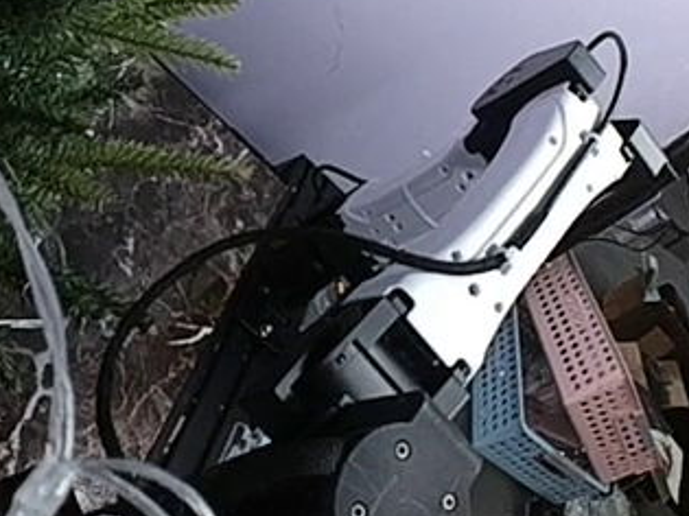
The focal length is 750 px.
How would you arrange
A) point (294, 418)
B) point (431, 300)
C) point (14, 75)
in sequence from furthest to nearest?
point (431, 300), point (294, 418), point (14, 75)

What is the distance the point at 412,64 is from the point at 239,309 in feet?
1.163

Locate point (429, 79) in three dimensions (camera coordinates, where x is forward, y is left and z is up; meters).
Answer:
(0.864, -0.103, 0.207)

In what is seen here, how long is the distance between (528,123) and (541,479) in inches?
25.16

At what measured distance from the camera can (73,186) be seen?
272 mm

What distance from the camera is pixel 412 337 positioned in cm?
34.3

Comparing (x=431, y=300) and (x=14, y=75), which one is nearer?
(x=14, y=75)

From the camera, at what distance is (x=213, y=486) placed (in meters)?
0.299

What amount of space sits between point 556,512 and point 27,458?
70.8cm

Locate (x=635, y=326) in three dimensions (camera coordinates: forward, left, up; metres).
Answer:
(3.766, -1.536, -0.380)

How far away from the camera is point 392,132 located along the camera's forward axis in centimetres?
91.4

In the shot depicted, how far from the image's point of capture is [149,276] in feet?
2.165

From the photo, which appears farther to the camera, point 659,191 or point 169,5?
point 659,191

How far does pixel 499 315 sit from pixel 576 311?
0.570 metres

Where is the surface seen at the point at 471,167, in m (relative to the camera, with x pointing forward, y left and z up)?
(0.517, -0.089, 0.062)

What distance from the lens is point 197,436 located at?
24.05 inches

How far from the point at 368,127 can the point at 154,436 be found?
48.9 cm

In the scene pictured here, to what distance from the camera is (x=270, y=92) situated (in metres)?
0.915

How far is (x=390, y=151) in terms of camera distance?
0.932 meters

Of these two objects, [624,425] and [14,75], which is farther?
[624,425]

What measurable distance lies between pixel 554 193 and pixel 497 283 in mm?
67

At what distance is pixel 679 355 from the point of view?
3.594m

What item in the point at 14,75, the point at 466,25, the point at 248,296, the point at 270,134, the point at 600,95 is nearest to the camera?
the point at 14,75
